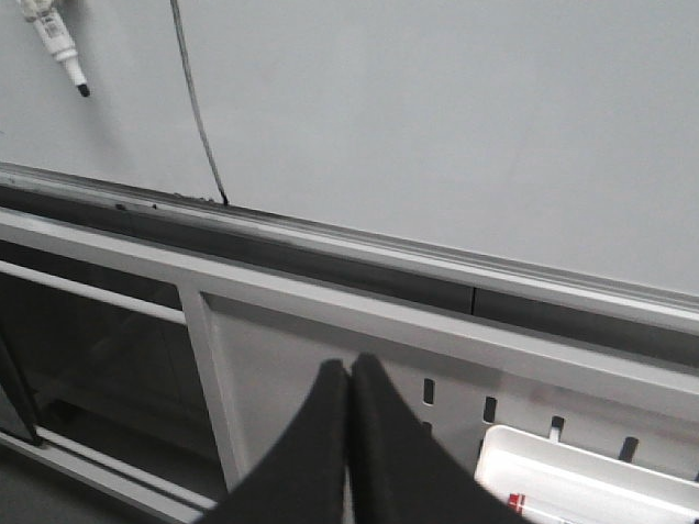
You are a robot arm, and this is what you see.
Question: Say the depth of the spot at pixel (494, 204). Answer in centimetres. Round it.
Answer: ~27 centimetres

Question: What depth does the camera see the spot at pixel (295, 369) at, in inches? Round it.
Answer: ~16 inches

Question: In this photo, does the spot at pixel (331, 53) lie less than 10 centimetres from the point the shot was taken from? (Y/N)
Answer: N

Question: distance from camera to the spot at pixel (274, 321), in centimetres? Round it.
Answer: ~39 centimetres

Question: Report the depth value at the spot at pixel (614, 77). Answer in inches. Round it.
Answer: ~8 inches

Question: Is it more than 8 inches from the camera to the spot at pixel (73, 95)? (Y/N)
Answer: Y

